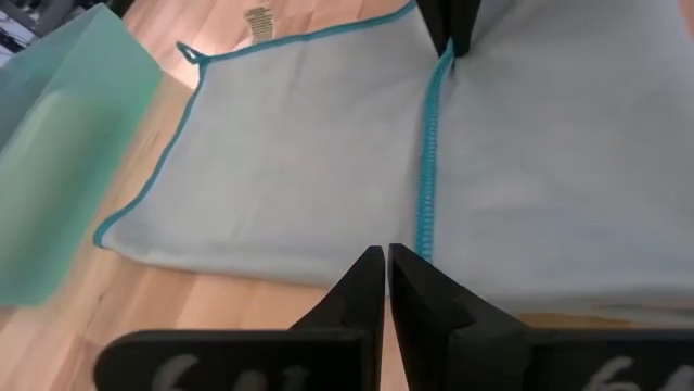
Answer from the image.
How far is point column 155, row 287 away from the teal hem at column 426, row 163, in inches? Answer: Around 6.5 inches
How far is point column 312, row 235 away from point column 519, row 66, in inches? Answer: Around 4.7 inches
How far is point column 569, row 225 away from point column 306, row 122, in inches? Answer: Around 5.6 inches
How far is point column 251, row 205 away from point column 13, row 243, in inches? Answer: Around 7.3 inches
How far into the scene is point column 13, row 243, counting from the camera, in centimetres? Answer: Around 24.0 centimetres
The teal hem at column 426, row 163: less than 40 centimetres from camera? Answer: Yes
